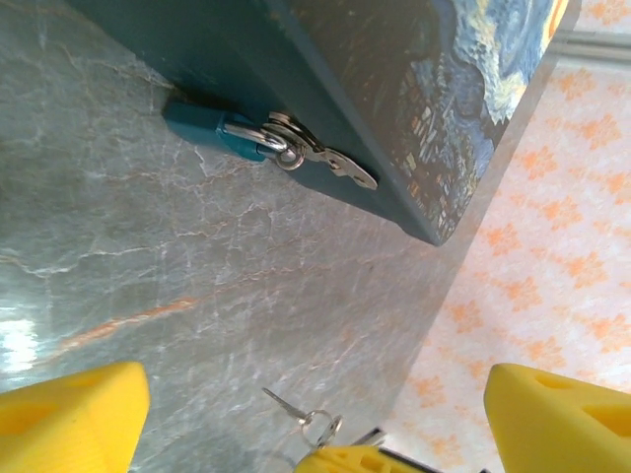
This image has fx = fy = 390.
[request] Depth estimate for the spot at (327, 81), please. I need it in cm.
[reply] 6.3 centimeters or so.
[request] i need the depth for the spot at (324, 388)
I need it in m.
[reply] 0.339 meters.
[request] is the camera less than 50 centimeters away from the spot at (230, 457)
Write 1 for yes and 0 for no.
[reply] 1
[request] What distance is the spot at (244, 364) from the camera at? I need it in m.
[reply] 0.219 meters or so.
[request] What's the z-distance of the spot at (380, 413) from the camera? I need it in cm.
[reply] Estimated at 56.1 centimeters.
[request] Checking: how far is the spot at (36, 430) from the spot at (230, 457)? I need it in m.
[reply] I'd say 0.218 meters.
